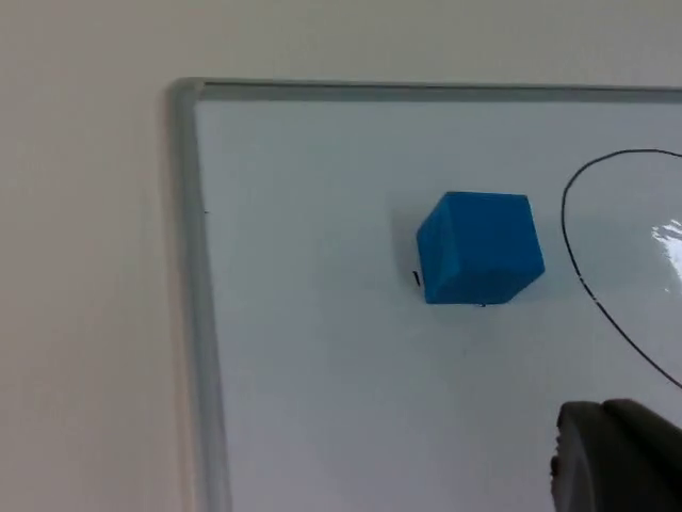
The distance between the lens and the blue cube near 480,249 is 0.35 m.
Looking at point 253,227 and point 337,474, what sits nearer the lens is point 337,474.
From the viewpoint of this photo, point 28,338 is 0.32 m away.
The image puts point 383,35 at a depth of 0.50 m.
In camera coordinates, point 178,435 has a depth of 0.32 m.
